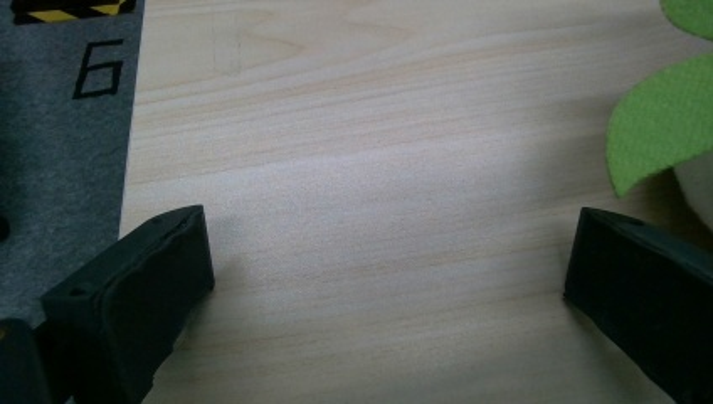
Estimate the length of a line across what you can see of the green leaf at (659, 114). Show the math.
Actual size ≈ 1.8 cm
Edge pixels: (643, 82), (683, 161)
Size in pixels = √((683 - 643)² + (161 - 82)²) = 89 px
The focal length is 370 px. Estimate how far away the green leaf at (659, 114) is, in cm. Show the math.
Depth = focal length · actual size / size in pixels = 370 · 1.8 / 89 = 7.5 cm
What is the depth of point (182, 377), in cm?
8.6
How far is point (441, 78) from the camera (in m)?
0.128
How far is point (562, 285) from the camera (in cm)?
9.5
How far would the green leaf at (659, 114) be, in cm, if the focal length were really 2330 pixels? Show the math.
Depth = focal length · actual size / size in pixels = 2330 · 1.8 / 89 = 47.1 cm
